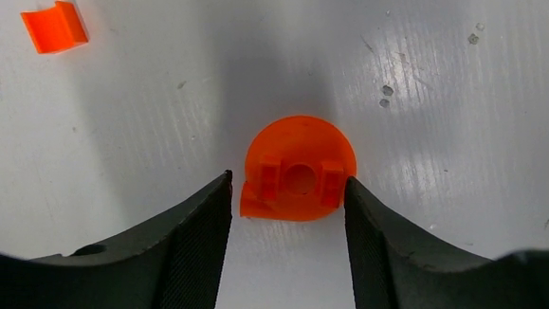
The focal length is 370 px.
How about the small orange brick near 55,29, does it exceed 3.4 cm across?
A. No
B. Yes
A
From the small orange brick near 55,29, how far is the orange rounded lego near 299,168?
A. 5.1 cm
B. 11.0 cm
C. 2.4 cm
B
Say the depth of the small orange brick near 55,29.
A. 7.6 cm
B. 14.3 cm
B
